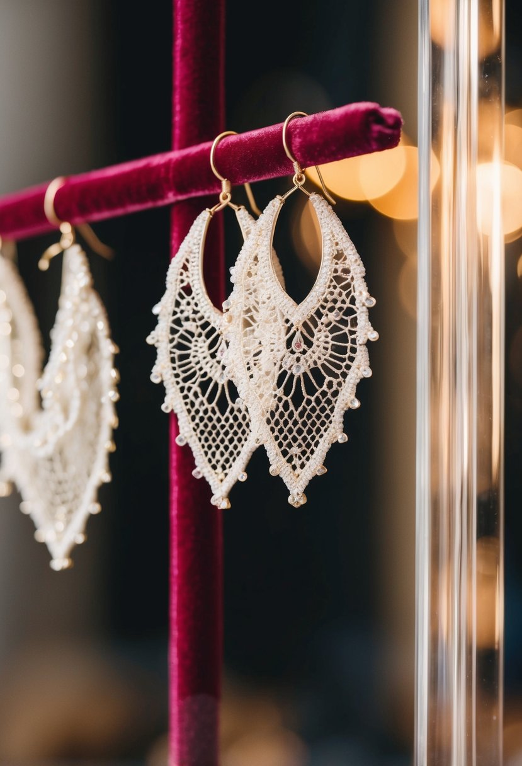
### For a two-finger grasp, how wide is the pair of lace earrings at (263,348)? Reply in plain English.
About 3.7 centimeters.

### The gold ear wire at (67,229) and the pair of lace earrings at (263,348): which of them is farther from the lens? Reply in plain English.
The farther one is the gold ear wire.

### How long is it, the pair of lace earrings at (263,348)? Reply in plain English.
Looks like 6.7 centimeters.

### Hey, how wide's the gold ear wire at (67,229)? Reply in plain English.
About 1.2 centimeters across.

